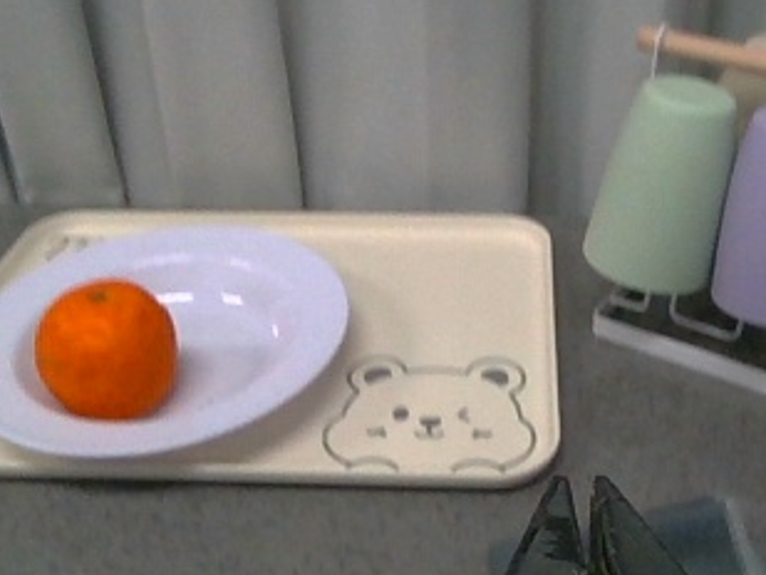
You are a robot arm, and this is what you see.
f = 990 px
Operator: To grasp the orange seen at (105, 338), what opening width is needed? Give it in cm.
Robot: About 7.3 cm.
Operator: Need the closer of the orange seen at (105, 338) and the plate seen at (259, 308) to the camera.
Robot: The orange.
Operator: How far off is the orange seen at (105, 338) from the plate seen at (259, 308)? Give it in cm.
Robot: About 14.6 cm.
